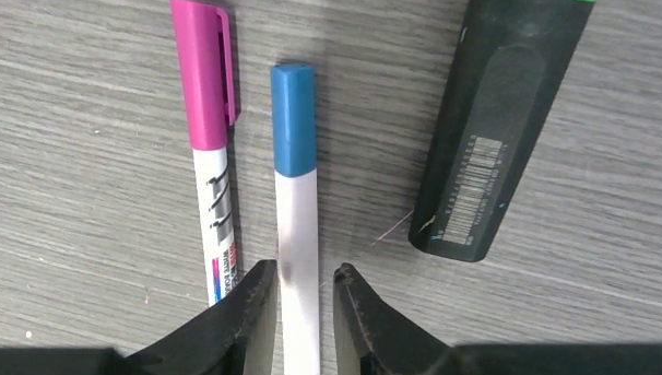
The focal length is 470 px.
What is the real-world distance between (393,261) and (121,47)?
10.7 centimetres

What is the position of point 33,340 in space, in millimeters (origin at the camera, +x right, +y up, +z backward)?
(-127, -65, -191)

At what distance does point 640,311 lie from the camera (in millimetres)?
152

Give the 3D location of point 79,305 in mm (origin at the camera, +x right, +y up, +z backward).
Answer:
(-100, -47, -180)

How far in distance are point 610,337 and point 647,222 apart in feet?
0.139

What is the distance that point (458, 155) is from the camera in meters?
0.127

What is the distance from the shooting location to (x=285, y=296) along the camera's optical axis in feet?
0.507

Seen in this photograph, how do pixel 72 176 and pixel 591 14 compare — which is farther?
pixel 72 176

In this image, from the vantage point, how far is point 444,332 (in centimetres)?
16.4

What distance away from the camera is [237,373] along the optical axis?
0.255ft

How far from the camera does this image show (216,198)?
0.145 metres

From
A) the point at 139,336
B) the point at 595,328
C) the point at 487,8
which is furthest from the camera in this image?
the point at 139,336

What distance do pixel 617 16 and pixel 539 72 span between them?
28 mm

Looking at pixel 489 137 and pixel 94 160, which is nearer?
pixel 489 137

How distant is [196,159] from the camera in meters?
0.140

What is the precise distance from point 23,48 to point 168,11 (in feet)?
0.165

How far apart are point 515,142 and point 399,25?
0.141 ft

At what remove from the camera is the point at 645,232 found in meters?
0.142

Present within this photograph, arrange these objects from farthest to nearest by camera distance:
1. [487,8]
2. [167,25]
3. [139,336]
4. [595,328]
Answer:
1. [139,336]
2. [595,328]
3. [167,25]
4. [487,8]

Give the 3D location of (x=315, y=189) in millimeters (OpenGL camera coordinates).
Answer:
(-5, -1, -142)

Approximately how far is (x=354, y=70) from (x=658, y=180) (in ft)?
0.298

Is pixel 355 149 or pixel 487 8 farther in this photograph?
pixel 355 149

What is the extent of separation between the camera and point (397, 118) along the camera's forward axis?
138 millimetres
